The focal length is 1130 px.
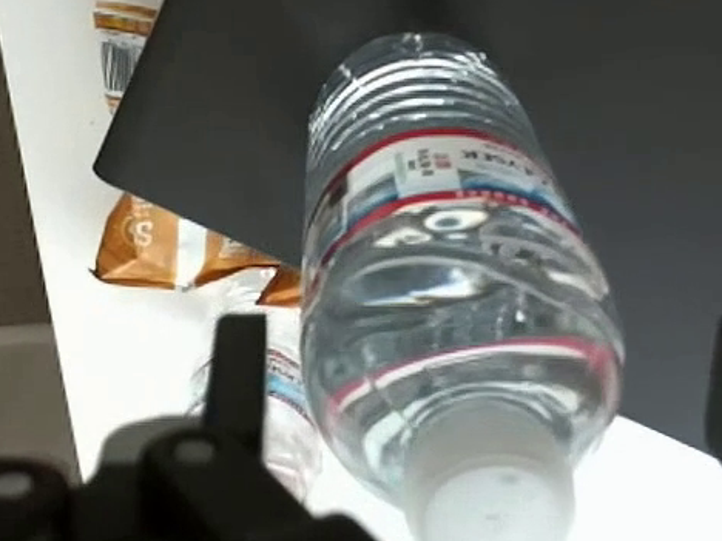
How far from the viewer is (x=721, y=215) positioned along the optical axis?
376mm

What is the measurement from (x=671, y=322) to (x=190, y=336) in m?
0.303

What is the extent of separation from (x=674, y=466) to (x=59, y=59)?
0.384 metres

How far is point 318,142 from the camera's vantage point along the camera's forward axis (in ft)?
1.034

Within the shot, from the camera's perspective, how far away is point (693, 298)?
0.388m

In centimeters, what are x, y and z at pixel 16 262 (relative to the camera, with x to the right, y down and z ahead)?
(-46.1, -1.0, 148.7)

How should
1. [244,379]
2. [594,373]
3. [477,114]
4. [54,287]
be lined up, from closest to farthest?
[244,379] → [594,373] → [477,114] → [54,287]

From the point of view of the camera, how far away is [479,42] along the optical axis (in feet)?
1.148

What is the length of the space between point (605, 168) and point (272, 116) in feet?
0.354

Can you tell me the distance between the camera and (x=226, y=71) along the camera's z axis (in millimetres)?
353

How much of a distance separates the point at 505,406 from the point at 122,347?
452 mm

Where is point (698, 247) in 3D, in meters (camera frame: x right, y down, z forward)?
(0.110, -0.008, 0.381)

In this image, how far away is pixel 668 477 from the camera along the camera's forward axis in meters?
0.618

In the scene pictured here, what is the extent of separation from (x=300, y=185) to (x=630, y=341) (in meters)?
0.125

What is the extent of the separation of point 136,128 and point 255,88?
0.041 metres

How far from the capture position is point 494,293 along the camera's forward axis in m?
0.216

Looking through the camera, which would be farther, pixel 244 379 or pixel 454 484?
pixel 454 484

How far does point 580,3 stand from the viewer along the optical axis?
0.345m

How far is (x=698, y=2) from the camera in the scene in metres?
0.346

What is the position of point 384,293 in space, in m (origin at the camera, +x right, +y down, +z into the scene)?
(0.004, 0.004, 0.220)

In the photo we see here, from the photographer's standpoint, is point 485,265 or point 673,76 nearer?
point 485,265

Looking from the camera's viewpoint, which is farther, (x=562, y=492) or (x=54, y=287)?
(x=54, y=287)

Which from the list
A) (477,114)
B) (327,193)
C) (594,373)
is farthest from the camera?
(477,114)
